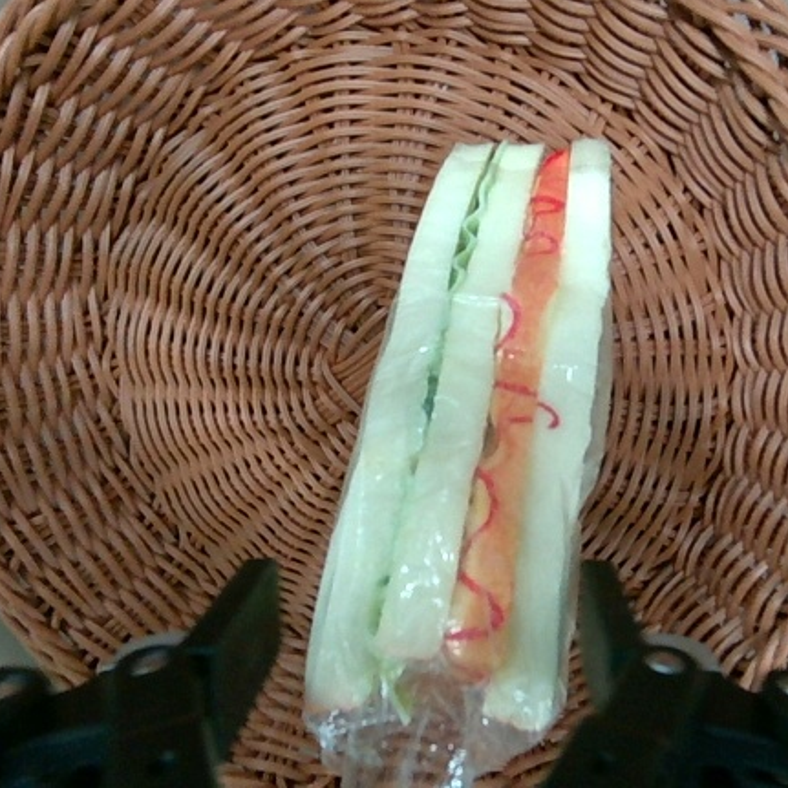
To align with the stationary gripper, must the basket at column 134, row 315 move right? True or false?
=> true
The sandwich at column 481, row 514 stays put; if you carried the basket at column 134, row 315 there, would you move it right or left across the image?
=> right
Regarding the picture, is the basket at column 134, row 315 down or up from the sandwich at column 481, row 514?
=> up
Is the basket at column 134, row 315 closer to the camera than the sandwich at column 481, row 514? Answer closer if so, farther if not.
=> farther
